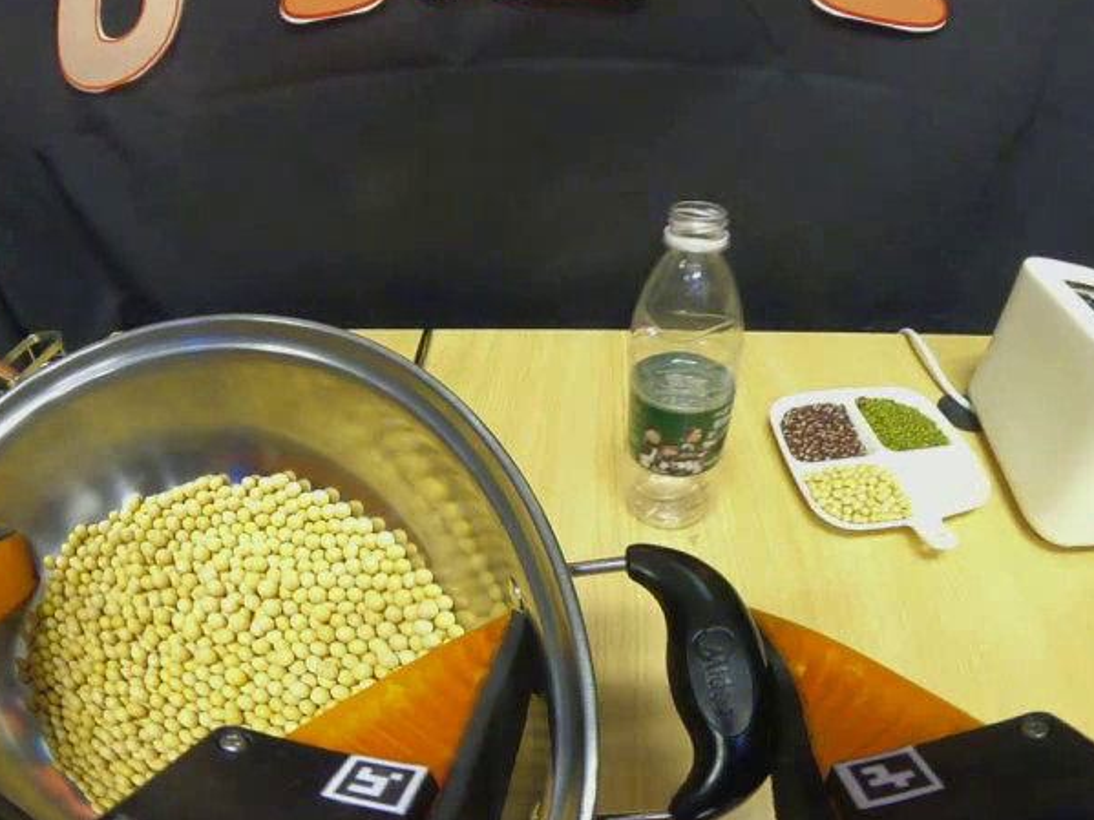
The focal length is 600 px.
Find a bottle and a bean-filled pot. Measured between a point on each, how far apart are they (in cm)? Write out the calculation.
Bottle: at (687, 309), depth ≈ 24.7 cm
Bean-filled pot: at (209, 386), depth ≈ 18.6 cm
Gap across the image ≈ 18.4 cm
Depth gap = 24.7 − 18.6 = 6.1 cm
Straight-line distance = √(gap across the image² + depth gap²) = √(18.4² + 6.1²) = 19.4 cm
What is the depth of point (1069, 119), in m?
0.42
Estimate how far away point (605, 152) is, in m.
0.47
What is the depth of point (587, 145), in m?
0.47
